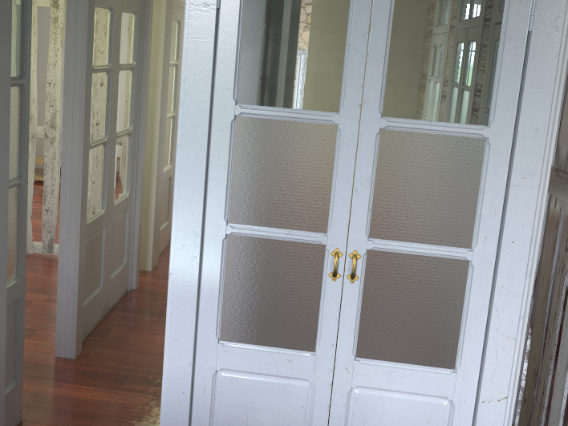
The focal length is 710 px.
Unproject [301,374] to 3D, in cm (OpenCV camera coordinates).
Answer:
(6, 59, 265)

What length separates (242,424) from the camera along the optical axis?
273cm

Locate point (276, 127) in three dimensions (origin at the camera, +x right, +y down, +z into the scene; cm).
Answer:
(-3, -30, 247)

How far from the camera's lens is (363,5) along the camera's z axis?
2340 millimetres

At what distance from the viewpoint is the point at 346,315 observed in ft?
8.49

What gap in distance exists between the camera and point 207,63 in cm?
241

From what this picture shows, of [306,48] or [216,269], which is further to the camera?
[216,269]

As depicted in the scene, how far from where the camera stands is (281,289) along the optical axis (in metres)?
2.60

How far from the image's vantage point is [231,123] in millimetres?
2467

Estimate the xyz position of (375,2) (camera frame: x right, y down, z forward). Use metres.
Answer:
(0.30, -0.70, 2.34)

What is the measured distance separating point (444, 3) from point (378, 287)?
1.01 metres

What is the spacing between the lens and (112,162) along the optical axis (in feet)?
14.6

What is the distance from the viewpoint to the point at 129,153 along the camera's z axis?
15.8 ft

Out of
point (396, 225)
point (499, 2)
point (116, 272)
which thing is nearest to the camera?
point (499, 2)

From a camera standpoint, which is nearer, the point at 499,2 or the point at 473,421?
the point at 499,2

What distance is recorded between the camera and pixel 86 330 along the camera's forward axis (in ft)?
14.1

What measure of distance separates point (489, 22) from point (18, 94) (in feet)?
6.24

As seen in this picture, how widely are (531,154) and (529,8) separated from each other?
1.57 feet

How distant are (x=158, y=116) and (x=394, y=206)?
127 inches

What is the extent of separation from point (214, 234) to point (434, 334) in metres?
0.86

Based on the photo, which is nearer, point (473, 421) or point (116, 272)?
point (473, 421)

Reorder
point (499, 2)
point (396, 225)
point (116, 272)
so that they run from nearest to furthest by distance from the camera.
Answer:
point (499, 2) → point (396, 225) → point (116, 272)

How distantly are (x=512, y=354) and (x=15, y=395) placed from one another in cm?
217
